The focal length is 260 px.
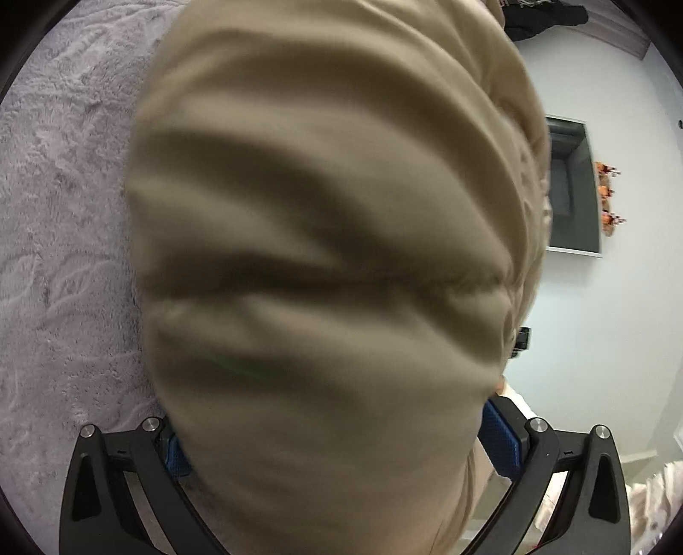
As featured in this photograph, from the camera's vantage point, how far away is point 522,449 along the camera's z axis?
0.060 meters

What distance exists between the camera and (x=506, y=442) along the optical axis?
0.224ft

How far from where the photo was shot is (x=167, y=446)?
2.30 inches

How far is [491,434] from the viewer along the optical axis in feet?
0.264

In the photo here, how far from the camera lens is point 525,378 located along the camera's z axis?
2.064 metres

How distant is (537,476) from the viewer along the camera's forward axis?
4.5cm

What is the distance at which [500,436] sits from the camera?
0.242 feet

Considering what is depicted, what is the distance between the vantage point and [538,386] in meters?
1.954

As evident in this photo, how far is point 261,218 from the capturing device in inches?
1.96
